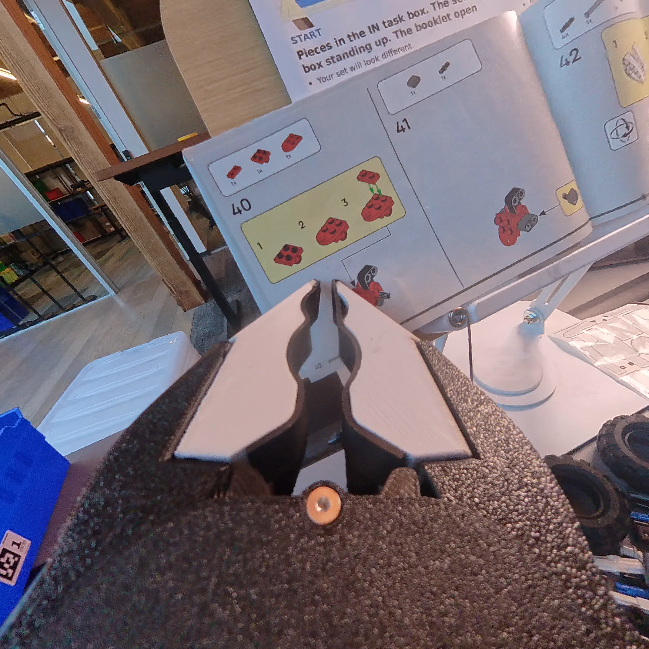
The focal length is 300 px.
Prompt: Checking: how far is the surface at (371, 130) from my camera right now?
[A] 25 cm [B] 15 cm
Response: B

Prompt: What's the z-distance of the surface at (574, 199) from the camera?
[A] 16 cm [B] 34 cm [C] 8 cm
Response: A

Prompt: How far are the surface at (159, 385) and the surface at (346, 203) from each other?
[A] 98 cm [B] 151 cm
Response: A

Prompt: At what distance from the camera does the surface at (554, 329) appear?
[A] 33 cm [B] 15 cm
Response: A

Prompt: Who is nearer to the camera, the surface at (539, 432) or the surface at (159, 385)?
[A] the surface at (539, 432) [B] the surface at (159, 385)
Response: A

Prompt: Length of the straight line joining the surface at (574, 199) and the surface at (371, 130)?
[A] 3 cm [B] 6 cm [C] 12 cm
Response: C

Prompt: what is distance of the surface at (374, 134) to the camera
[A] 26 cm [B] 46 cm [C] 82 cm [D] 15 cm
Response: D

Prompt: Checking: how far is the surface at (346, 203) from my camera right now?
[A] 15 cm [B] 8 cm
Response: A

